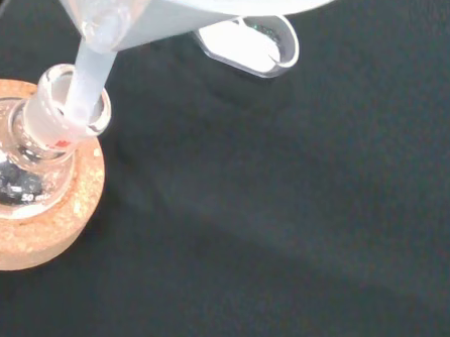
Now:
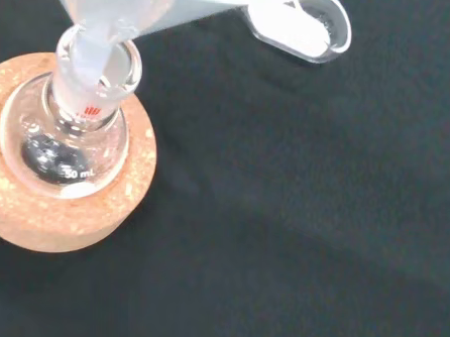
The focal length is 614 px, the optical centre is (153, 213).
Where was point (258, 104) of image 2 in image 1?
[211, 119]
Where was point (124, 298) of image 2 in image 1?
[79, 312]
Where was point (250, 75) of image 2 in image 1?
[203, 92]
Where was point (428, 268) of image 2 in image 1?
[381, 273]
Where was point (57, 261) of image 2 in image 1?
[12, 279]
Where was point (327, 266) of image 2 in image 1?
[280, 274]
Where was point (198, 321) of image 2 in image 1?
[152, 332]
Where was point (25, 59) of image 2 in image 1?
out of view
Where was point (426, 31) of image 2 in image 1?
[377, 43]
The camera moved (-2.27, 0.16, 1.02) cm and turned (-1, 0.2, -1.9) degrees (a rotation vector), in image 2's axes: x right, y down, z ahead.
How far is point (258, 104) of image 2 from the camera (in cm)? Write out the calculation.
Same point in image 1: (211, 119)
Lens distortion: small
Without the rotation = (211, 119) rotated by (1, -0.2, 1.9) degrees = (212, 110)
Disparity in x = 212 - 258 = -46 px
Pixels from centre = 212 - 153 = 59 px
Depth = (focal length * move right - pixels from centre * move ahead) / disparity = (614 * (-2.27) - 59 * 1.02) / (-46) = (-1393.78 - 60.18) / (-46) = -1453.96 / (-46) = 31.6 cm
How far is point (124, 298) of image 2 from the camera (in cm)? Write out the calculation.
Same point in image 1: (79, 312)
Lens distortion: small
Without the rotation = (79, 312) rotated by (1, -0.2, 1.9) degrees = (74, 299)
Disparity in x = 74 - 124 = -50 px
Pixels from centre = 74 - 153 = -79 px
Depth = (focal length * move right - pixels from centre * move ahead) / disparity = (614 * (-2.27) - (-79) * 1.02) / (-50) = (-1393.78 - (-80.58)) / (-50) = -1313.2 / (-50) = 26.3 cm
